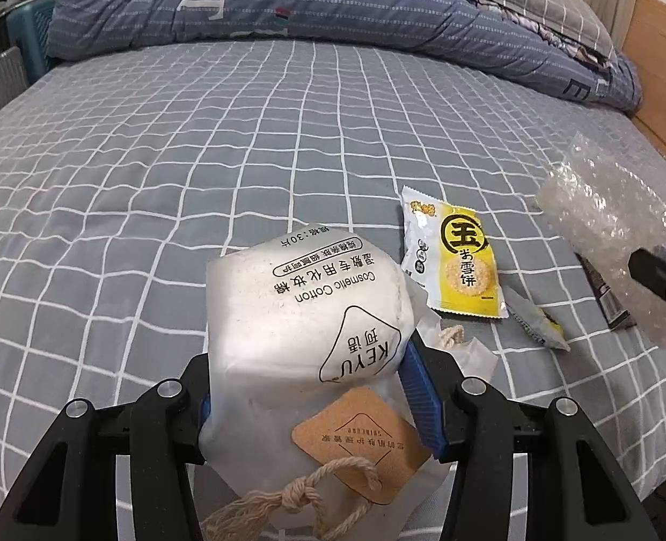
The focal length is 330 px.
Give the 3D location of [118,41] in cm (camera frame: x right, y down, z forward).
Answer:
(-55.2, -58.2, 56.3)

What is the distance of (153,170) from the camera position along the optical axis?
284 mm

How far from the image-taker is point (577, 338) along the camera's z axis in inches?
8.41

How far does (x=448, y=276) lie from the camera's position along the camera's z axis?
0.774ft

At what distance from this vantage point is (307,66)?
54.2 cm

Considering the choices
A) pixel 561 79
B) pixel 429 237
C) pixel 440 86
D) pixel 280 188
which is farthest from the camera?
pixel 561 79

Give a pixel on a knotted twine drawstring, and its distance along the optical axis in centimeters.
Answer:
(296, 502), 7.3 centimeters

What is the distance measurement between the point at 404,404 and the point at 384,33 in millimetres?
821

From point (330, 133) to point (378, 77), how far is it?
0.917 feet

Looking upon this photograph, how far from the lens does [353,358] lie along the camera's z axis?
0.294 ft

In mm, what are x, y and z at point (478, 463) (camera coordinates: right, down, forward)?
(30, 40, 54)

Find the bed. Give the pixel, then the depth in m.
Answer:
(194, 174), 0.286 m

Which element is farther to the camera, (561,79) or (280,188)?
(561,79)

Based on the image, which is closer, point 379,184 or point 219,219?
point 219,219

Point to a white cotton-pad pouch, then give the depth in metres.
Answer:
(301, 319), 0.088 metres

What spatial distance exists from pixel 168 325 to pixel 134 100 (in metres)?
0.429

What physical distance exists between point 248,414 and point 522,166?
0.444 metres

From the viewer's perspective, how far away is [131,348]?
6.56 inches

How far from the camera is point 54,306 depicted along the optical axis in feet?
0.570

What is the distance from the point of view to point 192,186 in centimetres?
27.4
